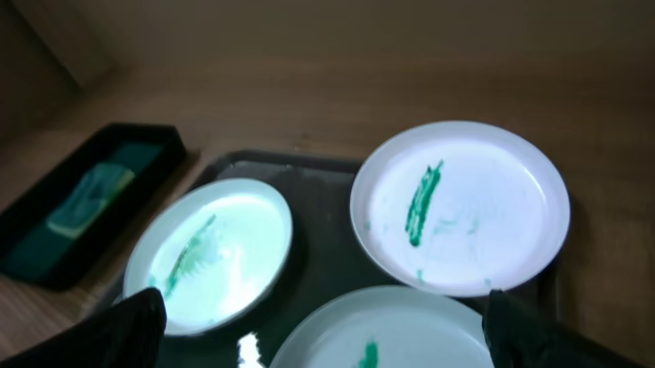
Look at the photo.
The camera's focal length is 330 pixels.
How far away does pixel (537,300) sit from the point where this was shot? 25.1 cm
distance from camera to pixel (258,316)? 29.8 cm
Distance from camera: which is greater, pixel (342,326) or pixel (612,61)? pixel (612,61)
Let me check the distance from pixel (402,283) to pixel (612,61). 41.6 cm
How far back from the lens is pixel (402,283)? 28.7 cm
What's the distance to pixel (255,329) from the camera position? 29.1 cm
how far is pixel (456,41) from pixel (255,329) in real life 48.6 cm
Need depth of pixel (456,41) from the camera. 50.6 cm
